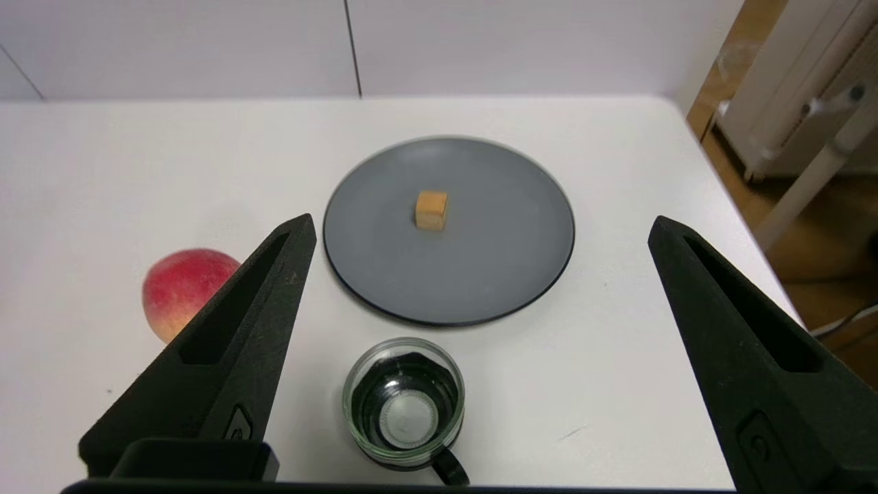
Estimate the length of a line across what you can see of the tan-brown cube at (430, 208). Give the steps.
True size ≈ 3.7 cm
Edge pixels: (429, 230), (432, 190)
Size in the image = sqrt((432 - 429)^2 + (230 - 190)^2) = 40 px
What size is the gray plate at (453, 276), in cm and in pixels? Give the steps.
True size ≈ 22.6 cm
Edge pixels: (324, 231), (573, 231)
Size in the image = 573 - 324 = 249 px
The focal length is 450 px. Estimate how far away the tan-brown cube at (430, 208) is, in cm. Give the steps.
Distance from the camera = focal length * true size / size in the image = 450 * 3.7 / 40 = 41.6 cm
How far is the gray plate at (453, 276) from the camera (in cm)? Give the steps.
Distance from the camera = focal length * true size / size in the image = 450 * 22.6 / 249 = 40.8 cm
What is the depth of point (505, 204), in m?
0.444
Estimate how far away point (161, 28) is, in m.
0.517
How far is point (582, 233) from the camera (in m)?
0.431
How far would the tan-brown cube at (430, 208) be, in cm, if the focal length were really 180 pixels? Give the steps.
Distance from the camera = focal length * true size / size in the image = 180 * 3.7 / 40 = 16.6 cm
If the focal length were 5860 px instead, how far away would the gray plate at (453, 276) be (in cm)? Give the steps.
Distance from the camera = focal length * true size / size in the image = 5860 * 22.6 / 249 = 531.9 cm
